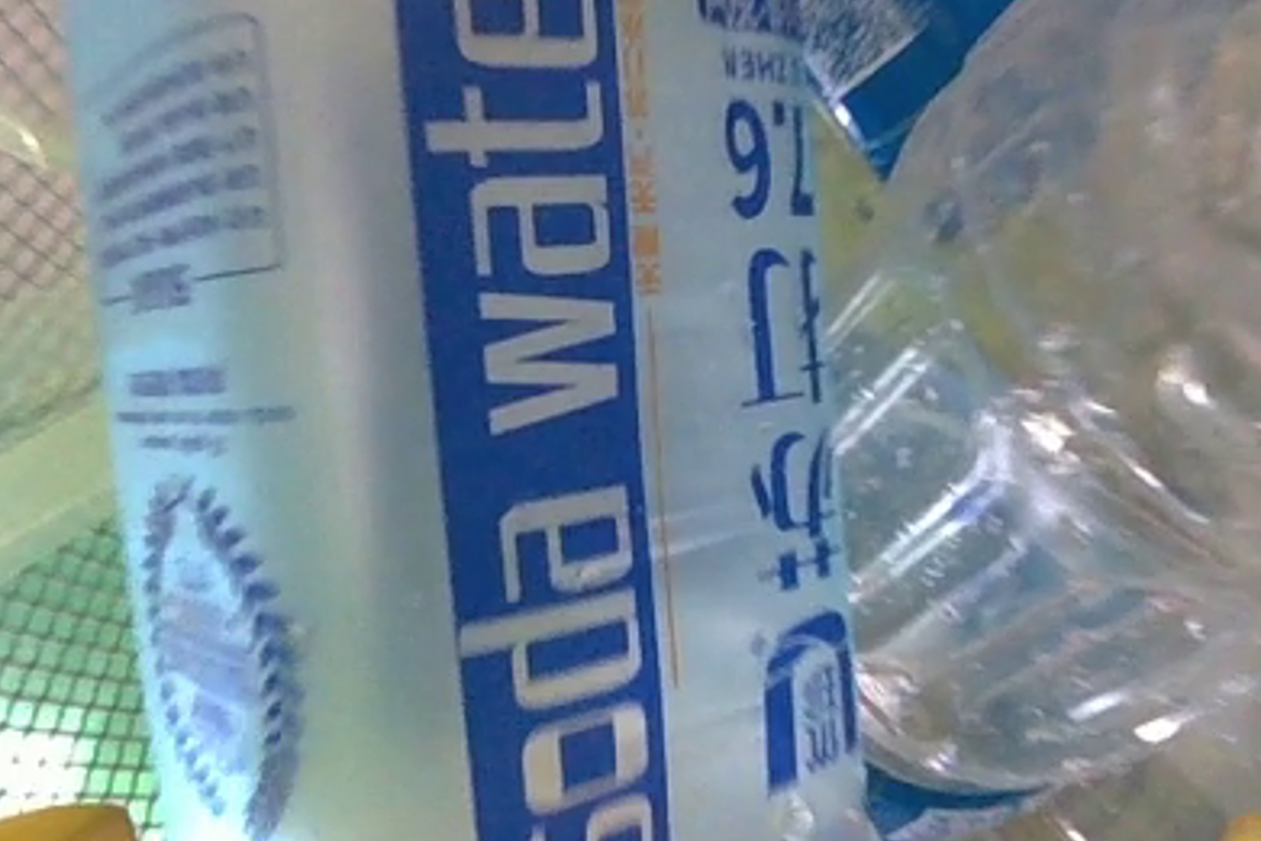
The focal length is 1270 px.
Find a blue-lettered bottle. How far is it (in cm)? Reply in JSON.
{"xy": [443, 101], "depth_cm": 8.6}
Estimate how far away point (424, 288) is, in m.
0.087
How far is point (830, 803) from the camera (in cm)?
10.9
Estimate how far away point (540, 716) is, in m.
0.091
